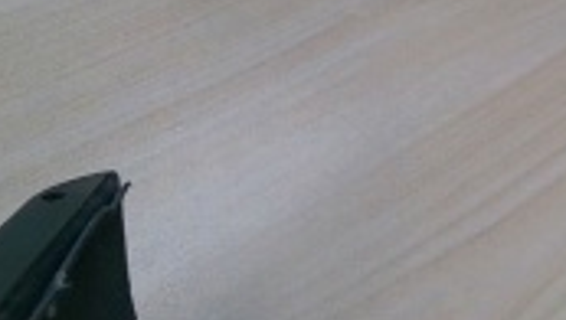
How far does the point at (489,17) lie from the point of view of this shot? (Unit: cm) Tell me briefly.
19.8 cm or so.
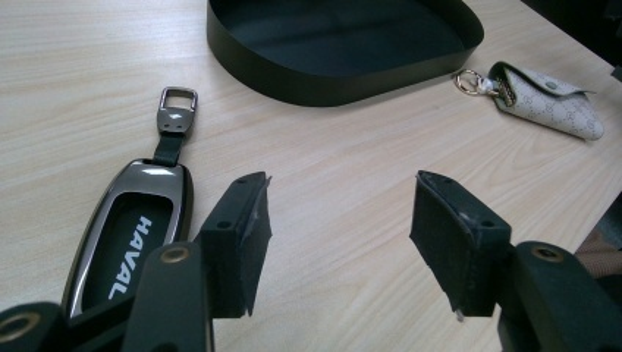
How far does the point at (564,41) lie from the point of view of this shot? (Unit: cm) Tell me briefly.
47.5 cm or so.
